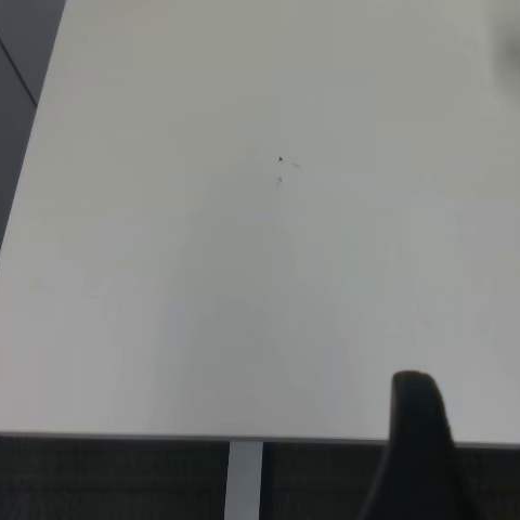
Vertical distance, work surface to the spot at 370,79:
0.000 meters
